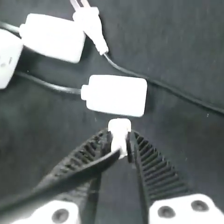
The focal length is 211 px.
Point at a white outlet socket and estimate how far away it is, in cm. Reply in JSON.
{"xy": [2, 58], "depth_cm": 17.8}
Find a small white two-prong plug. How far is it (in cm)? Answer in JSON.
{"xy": [119, 133], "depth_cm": 13.1}
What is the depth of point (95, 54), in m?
0.203
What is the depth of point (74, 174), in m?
0.085
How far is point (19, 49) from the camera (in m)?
0.188
